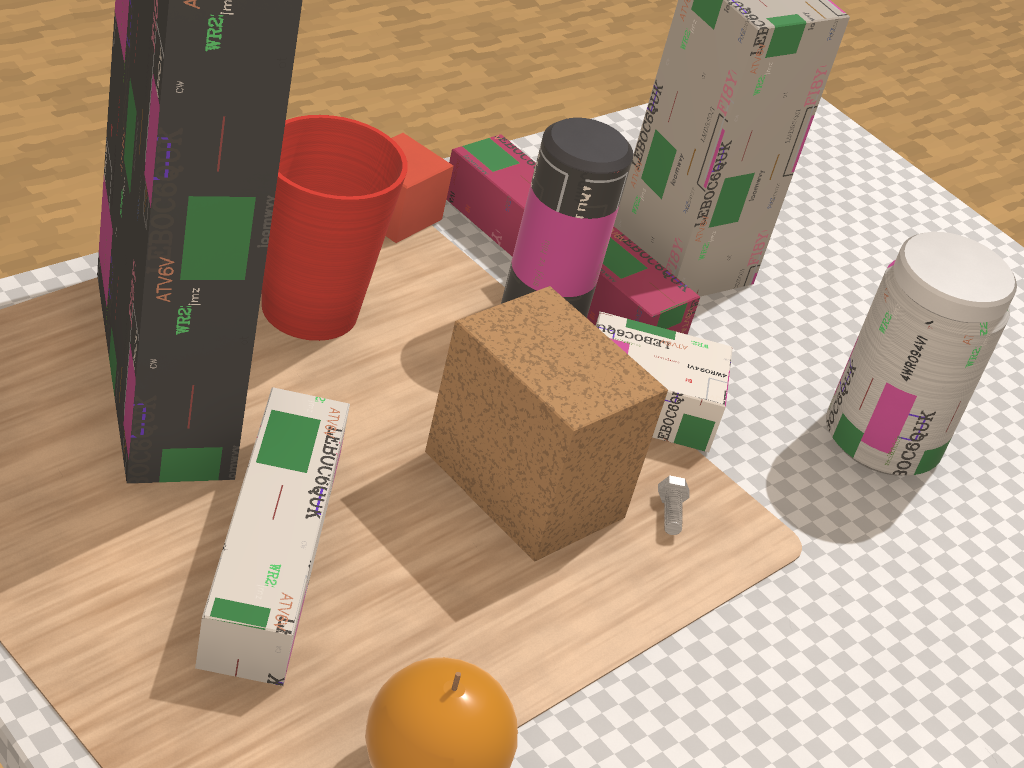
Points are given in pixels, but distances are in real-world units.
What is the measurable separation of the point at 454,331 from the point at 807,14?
29.6 centimetres

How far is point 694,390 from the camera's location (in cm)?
103.6

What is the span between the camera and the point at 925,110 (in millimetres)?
3146

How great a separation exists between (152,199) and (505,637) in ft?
0.919

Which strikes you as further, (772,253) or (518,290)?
(772,253)

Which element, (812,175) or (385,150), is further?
(812,175)

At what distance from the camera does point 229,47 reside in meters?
0.784

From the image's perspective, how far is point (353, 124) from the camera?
3.415ft

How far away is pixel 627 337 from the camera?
1061mm

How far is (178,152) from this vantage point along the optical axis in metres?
0.813

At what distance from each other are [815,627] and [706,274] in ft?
0.919

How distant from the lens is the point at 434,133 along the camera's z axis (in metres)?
2.780

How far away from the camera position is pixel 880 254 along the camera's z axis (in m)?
1.253

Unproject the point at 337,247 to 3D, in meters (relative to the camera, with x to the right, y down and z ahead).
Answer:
(-0.097, -0.076, 1.007)

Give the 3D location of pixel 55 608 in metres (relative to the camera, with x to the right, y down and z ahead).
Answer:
(-0.219, 0.108, 0.872)

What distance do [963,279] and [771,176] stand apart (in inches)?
6.61

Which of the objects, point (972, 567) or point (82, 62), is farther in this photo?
point (82, 62)

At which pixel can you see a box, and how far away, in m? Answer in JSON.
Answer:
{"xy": [273, 539], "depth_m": 0.882}
